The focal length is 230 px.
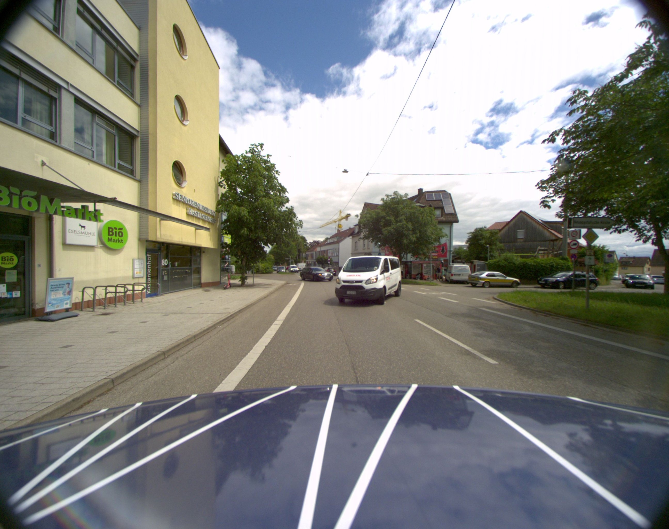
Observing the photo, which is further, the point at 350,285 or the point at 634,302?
the point at 634,302

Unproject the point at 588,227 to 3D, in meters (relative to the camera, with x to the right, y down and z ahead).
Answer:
(8.17, -1.27, 7.61)

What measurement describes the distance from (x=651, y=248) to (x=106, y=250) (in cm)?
2211

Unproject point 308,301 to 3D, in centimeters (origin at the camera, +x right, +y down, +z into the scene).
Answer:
(-129, 163, 1106)

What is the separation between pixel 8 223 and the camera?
6575 mm

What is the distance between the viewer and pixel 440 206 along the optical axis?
100 ft

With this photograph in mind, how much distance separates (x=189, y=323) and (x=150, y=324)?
1038mm

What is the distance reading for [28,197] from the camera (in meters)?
5.61

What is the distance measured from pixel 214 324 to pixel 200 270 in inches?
423

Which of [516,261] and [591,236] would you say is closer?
[591,236]

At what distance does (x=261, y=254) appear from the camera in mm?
18605

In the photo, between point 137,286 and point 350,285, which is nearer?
point 350,285

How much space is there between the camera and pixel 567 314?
798 centimetres

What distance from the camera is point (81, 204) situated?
6659mm

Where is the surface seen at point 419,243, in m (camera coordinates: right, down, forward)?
(8.91, -2.48, 24.92)

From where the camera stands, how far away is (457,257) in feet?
133

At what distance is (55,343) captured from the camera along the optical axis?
5163 millimetres

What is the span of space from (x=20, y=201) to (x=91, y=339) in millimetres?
3369

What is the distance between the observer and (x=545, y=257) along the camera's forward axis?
24.0 metres

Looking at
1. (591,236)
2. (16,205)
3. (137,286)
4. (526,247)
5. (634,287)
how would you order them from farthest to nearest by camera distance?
(526,247)
(634,287)
(137,286)
(591,236)
(16,205)

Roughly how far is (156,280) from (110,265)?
2.74 m

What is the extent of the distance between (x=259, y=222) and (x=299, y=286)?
20.2ft

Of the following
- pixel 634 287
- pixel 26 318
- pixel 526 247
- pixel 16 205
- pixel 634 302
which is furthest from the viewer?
pixel 526 247
